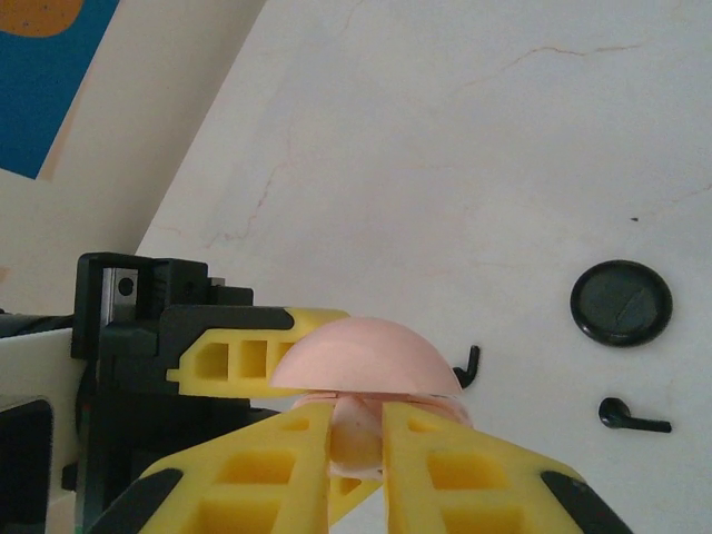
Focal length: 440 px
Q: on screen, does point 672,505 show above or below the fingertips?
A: below
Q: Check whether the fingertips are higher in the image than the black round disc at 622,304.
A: no
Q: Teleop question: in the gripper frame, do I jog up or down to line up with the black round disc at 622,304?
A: down
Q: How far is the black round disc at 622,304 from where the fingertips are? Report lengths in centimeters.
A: 20.5 cm
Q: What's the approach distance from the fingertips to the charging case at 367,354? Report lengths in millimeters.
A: 10 mm
